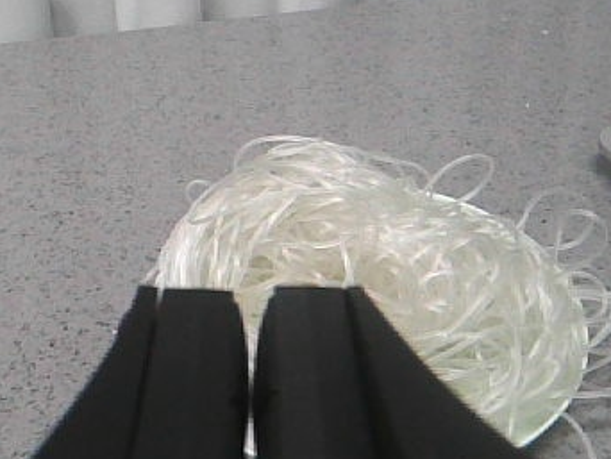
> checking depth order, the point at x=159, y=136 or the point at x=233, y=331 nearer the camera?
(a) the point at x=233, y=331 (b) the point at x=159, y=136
a
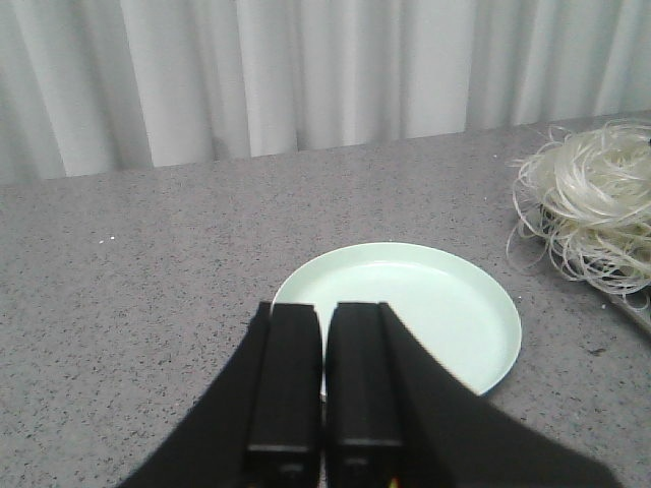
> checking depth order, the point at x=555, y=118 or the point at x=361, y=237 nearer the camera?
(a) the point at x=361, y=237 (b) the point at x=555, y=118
a
